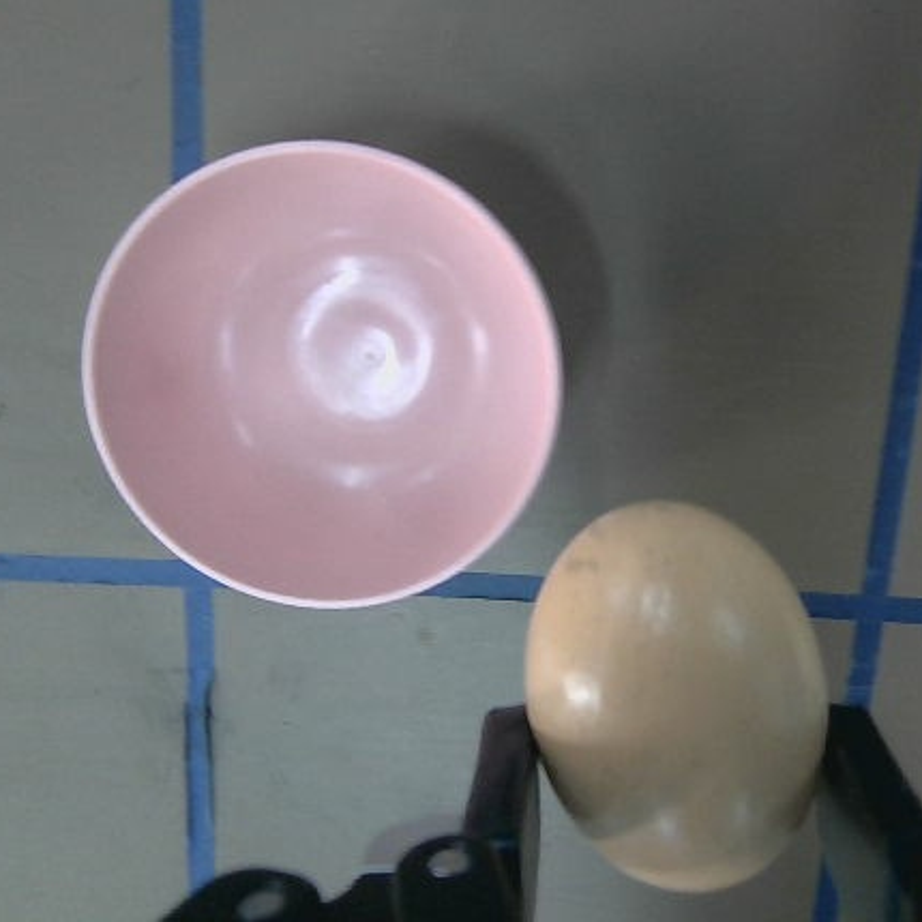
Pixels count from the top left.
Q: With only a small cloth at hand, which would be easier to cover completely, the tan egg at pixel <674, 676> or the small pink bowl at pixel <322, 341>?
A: the tan egg
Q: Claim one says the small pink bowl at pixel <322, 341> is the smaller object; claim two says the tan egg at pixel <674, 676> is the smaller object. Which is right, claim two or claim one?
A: claim two
